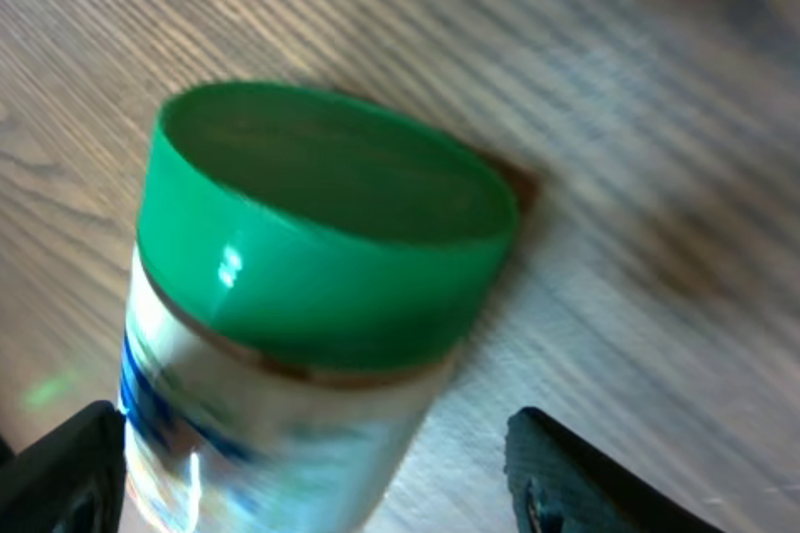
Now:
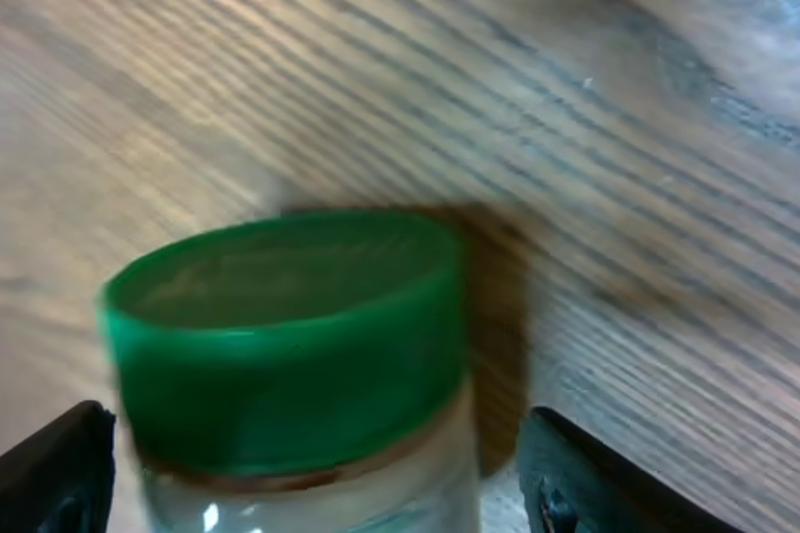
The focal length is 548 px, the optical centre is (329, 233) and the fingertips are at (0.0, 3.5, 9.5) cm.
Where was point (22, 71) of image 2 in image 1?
out of view
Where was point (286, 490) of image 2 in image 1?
[260, 367]
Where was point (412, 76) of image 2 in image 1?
out of view
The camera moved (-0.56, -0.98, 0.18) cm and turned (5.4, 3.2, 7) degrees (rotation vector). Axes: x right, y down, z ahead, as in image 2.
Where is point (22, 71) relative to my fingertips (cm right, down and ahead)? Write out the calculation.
Match in image 1: out of view, so can't triangulate
Estimated depth ≈ 17.0 cm
Right of the camera = (x - centre x) · depth / focal length = (22 - 329) · 17.0 / 548 = -9.5 cm
Down from the camera = (y - centre y) · depth / focal length = (71 - 233) · 17.0 / 548 = -5.0 cm
Offset = (right, down, depth) - fingertips = (-9.5, -5.0, 17.0) - (0.0, 3.5, 9.5) = (-9.5, -8.5, 7.5) cm
If I closed now, would that point be between the fingertips? no
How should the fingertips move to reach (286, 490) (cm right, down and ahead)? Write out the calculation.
Match in image 1: (260, 367)
Lens distortion: small
With the camera's turn undone = (260, 367) rotated by (-5.4, -3.2, -7) degrees = (247, 434)
Disparity in y = 434 - 490 = -56 px
Pixels from centre = 434 - 233 = 201 px
Depth = (focal length · move down - pixels from centre · move ahead) / disparity = (548 · (-0.98) - 201 · 0.18) / (-56) = (-537.04 - 36.18) / (-56) = -573.22 / (-56) = 10.2 cm
Right of the camera = (x - centre x) · depth / focal length = (286 - 329) · 10.2 / 548 = -0.8 cm
Down from the camera = (y - centre y) · depth / focal length = (490 - 233) · 10.2 / 548 = 4.8 cm
Offset = (right, down, depth) - fingertips = (-0.8, 4.8, 10.2) - (0.0, 3.5, 9.5) = (-0.8, 1.3, 0.7) cm
If I closed now, would that point be between the fingertips? maybe
